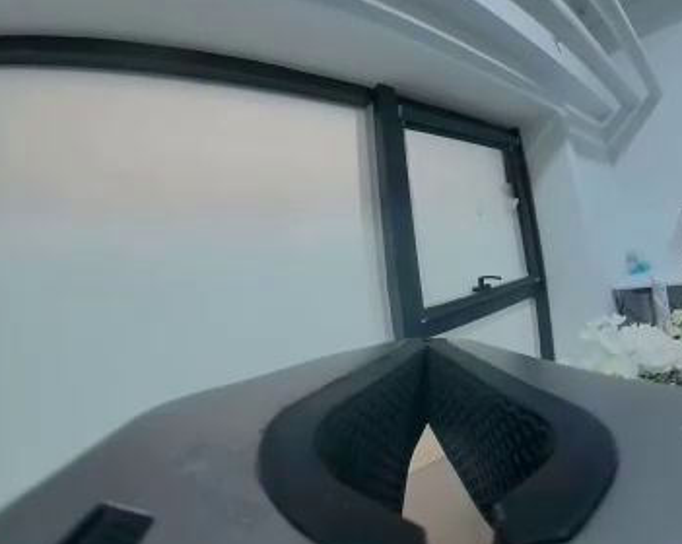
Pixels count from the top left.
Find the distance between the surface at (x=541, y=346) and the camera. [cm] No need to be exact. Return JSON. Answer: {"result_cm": 135}
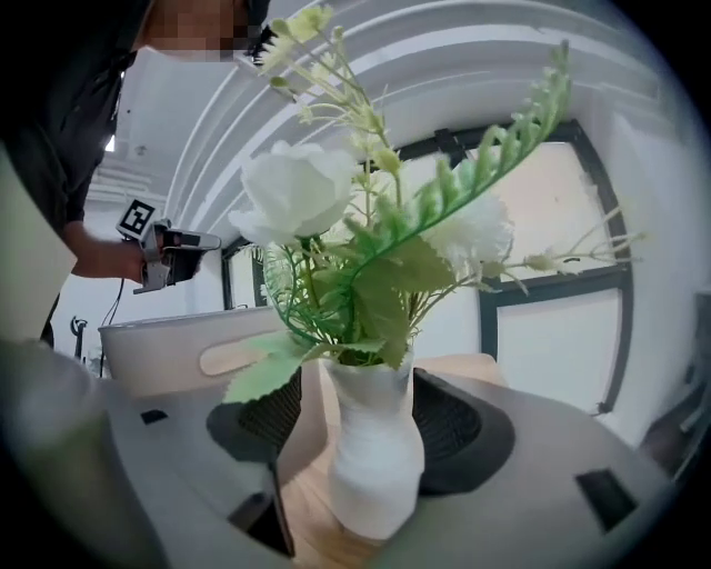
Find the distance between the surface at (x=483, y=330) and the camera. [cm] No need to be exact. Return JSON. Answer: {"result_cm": 62}
